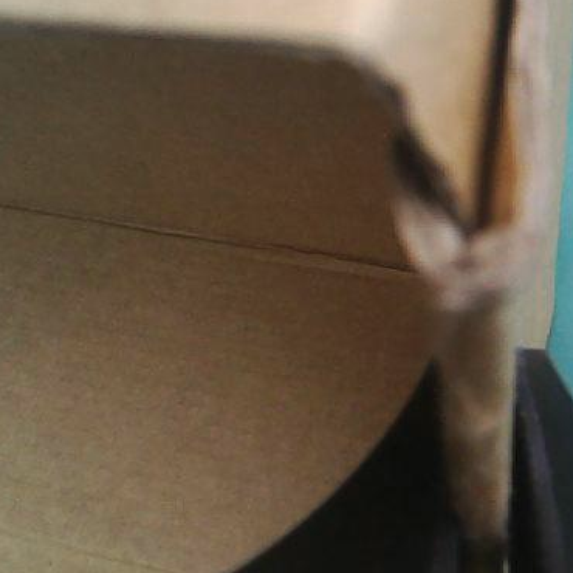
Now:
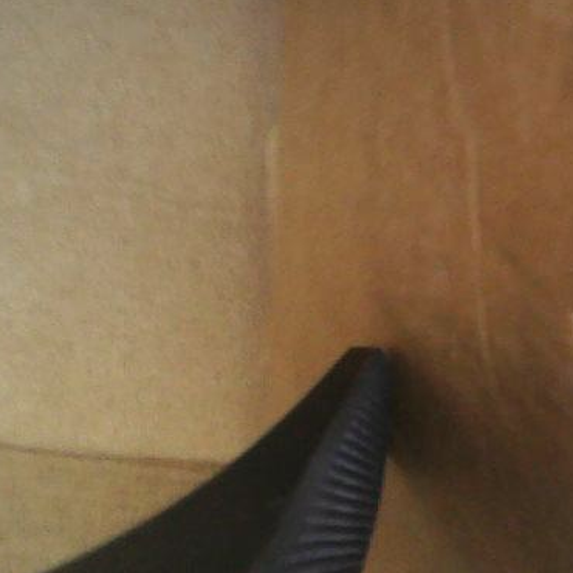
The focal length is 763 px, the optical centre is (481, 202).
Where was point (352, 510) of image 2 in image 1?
on the gripper
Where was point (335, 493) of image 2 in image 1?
on the gripper
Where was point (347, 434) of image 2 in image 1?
on the gripper
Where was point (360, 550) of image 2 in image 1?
on the gripper
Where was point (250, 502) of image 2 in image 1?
on the gripper
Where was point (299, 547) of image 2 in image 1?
on the gripper
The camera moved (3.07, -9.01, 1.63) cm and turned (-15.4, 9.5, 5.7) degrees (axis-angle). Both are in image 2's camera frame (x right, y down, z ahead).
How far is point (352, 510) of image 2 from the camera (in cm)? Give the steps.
Match in image 1: it moves with the camera, so can't triangulate
Depth by eye ≈ 9.7 cm
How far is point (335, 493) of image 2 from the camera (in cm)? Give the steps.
Match in image 1: it moves with the camera, so can't triangulate
Depth by eye ≈ 8.8 cm
